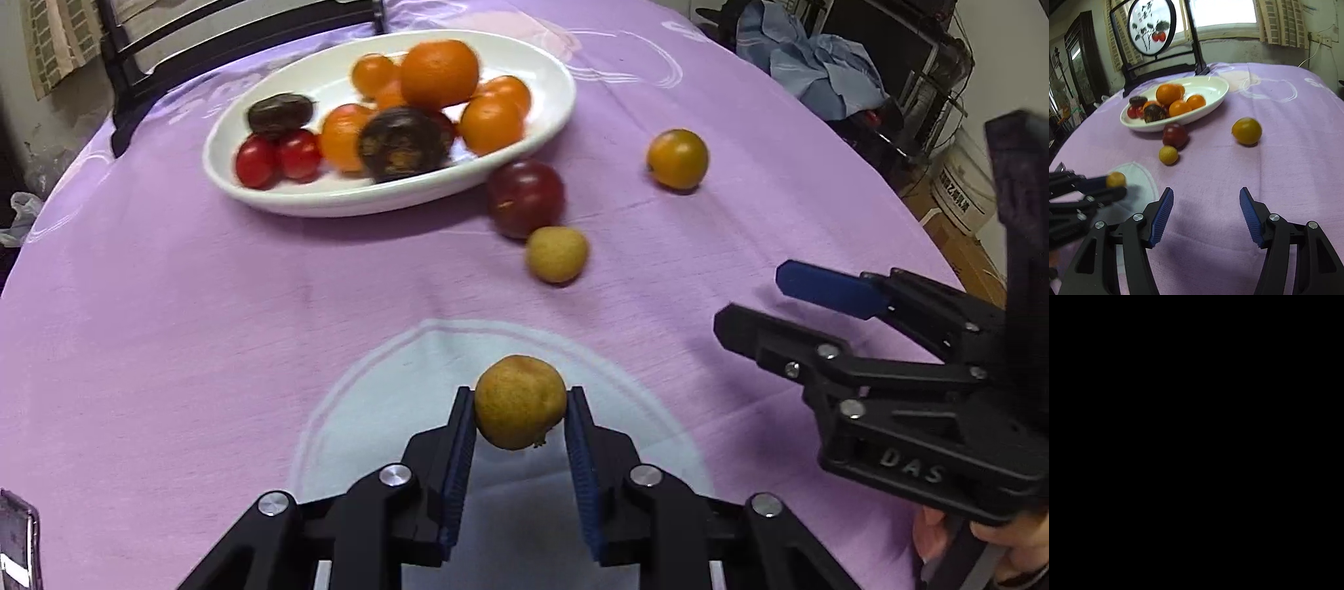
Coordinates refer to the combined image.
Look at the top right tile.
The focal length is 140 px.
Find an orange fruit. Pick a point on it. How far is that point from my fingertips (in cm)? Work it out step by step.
Where the fingertips would meet: at (1208, 192), depth ≈ 12.9 cm
Orange fruit: at (1246, 131), depth ≈ 17.3 cm
Ahead = object depth - fingertip depth = 17.3 - 12.9 = 4.4 cm
Right of the fingertips ≈ 5.0 cm
Down from the fingertips ≈ -6.7 cm
Straight-line distance = √(ahead² + right² + down²) = √(4.4² + 5.0² + (-6.7)²) = 9.4 cm
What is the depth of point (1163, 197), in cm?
10.0
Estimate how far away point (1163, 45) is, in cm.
36.0
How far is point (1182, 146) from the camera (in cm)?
21.0
